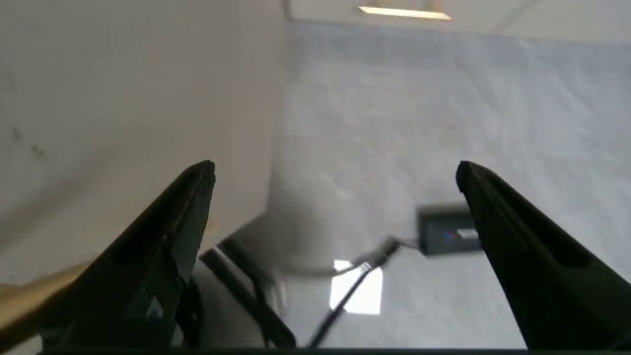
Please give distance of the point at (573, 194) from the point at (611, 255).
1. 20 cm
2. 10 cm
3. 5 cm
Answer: 1. 20 cm
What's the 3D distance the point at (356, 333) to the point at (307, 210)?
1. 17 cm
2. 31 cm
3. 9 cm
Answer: 2. 31 cm
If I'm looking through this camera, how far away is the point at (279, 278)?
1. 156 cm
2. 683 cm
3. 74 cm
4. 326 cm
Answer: 3. 74 cm
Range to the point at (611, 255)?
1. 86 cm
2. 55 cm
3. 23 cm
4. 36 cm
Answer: 1. 86 cm
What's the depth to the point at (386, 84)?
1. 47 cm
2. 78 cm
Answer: 2. 78 cm
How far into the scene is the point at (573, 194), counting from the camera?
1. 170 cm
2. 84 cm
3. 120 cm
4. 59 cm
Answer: 2. 84 cm
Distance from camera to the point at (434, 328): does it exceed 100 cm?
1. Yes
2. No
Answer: 2. No
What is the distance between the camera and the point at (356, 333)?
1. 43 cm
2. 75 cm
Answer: 2. 75 cm
